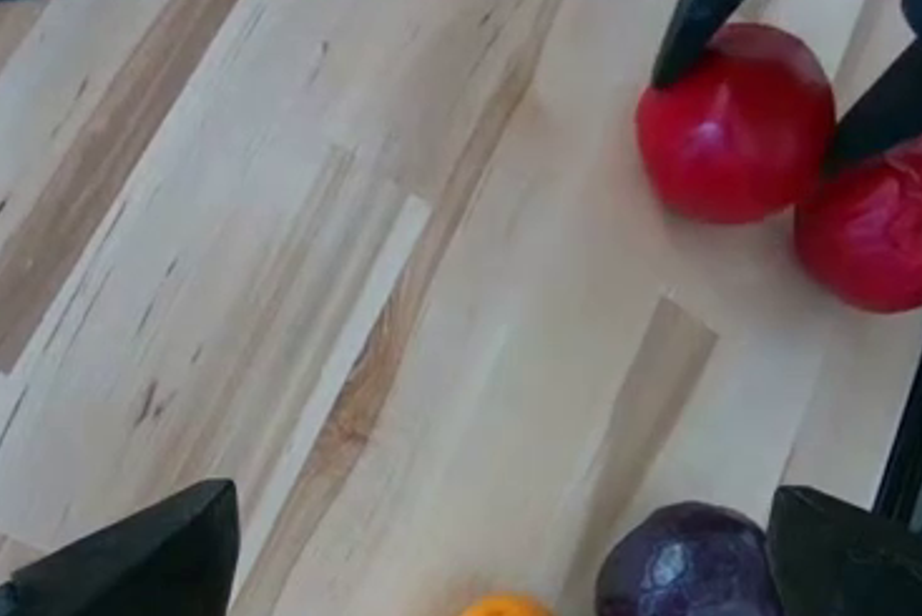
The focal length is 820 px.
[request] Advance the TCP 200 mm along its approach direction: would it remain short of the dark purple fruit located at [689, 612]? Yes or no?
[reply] No.
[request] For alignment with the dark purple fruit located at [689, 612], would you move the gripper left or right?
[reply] Right.
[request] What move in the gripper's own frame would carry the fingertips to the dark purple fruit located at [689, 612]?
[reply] Right 64 mm; down 96 mm; forward 114 mm.
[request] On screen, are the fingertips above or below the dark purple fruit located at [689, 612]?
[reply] Above.
